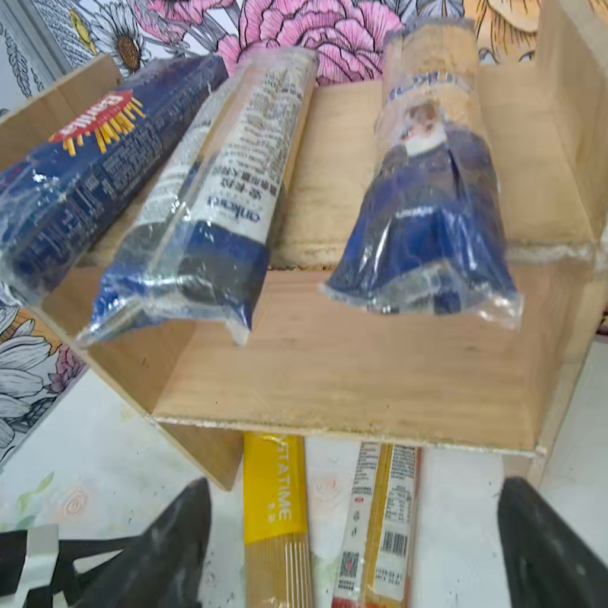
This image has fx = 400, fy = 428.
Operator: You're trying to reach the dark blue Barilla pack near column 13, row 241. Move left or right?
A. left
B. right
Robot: A
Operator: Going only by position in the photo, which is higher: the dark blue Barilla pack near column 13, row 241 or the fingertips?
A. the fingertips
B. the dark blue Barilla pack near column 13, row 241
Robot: B
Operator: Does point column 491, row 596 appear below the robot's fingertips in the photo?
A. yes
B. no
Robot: A
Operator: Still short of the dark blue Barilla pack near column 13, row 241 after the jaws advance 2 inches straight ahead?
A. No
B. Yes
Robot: B
